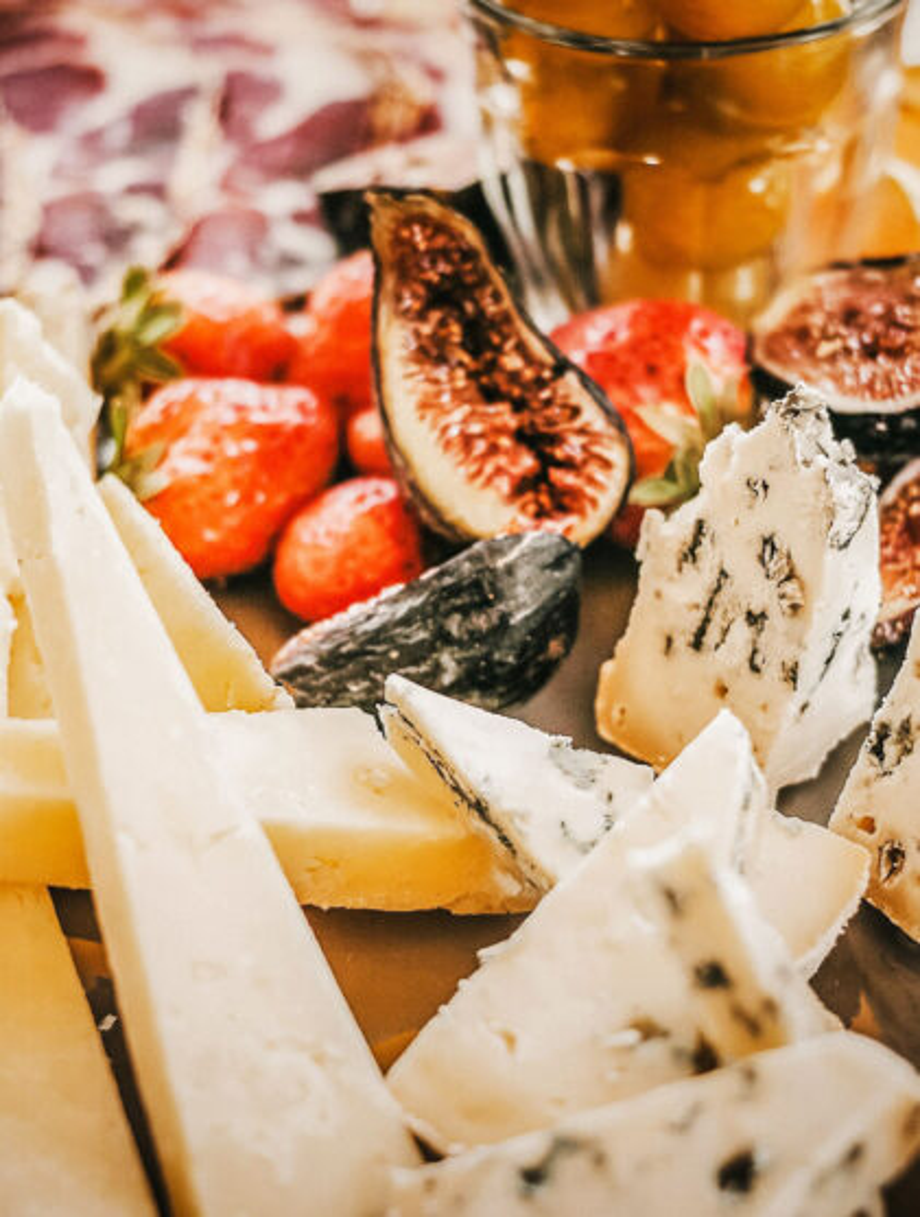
Does the fig half with red flesh at (484,390) have a width larger than 0.012 meters? True or false?
true

closest to cam between the blue-veined cheese wedge at (604,789) and the fig half with red flesh at (484,390)? Tell me briefly.
The blue-veined cheese wedge, it seems.

please estimate depth for the strawberry at (663,390)
Answer in a sentence.
The depth is 0.30 meters.

Find the true width of the blue-veined cheese wedge at (604,789). Tell me briefly.
Probably around 0.03 meters.

